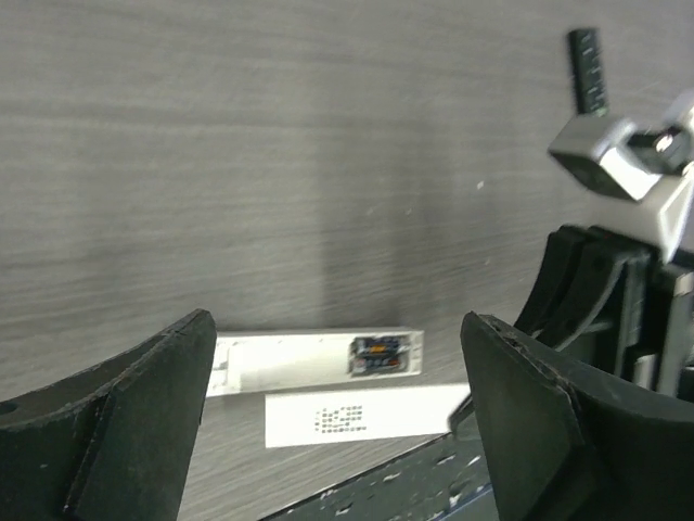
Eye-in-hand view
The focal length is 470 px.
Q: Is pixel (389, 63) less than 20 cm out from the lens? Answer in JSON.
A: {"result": false}
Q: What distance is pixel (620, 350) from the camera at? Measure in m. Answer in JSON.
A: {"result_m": 0.221}
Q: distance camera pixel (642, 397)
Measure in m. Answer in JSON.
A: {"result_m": 0.074}
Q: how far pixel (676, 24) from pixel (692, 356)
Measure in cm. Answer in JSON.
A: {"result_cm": 54.6}
